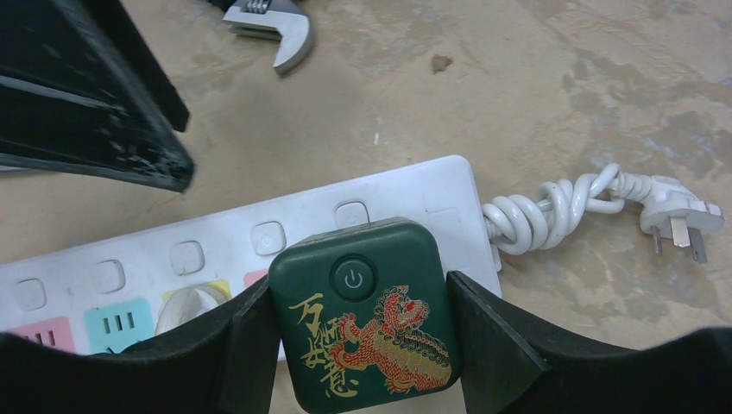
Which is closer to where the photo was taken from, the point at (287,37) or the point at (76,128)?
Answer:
the point at (76,128)
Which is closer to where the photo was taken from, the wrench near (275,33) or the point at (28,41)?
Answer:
the point at (28,41)
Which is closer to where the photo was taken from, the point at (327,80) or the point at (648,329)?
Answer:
the point at (648,329)
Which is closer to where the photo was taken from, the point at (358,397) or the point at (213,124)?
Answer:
the point at (358,397)
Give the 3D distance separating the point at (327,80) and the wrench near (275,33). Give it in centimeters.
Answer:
approx. 5.7cm
